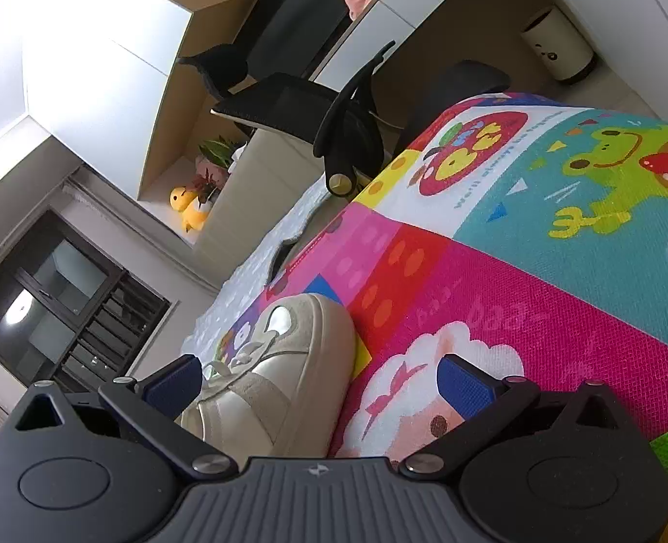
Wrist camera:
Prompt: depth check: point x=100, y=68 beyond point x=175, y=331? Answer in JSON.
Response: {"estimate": false}

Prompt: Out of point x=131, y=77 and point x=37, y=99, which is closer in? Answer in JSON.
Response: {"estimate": "point x=131, y=77"}

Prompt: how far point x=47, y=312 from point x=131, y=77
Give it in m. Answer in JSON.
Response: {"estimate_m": 2.12}

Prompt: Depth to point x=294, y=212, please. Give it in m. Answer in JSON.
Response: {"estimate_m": 1.33}

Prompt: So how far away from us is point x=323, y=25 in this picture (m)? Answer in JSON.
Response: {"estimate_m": 1.34}

